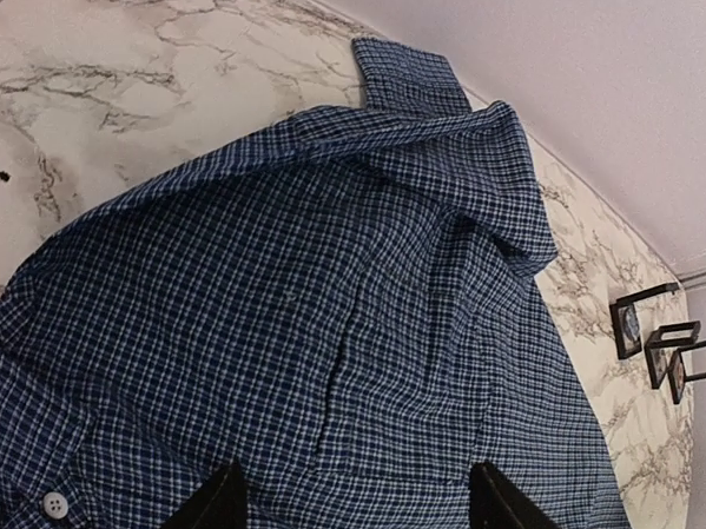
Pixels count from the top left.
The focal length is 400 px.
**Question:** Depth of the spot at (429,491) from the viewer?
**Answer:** 8.2 inches.

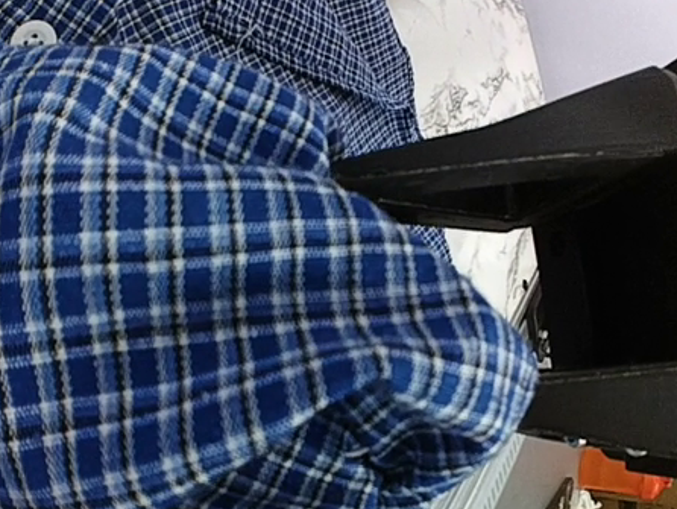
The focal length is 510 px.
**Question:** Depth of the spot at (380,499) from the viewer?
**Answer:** 3.2 inches.

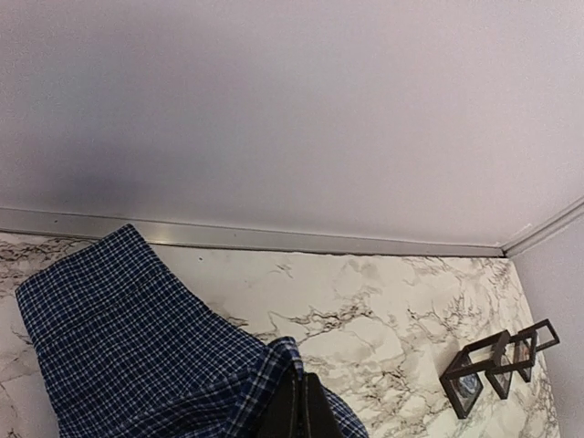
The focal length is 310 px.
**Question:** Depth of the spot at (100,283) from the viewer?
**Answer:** 7.2 inches.

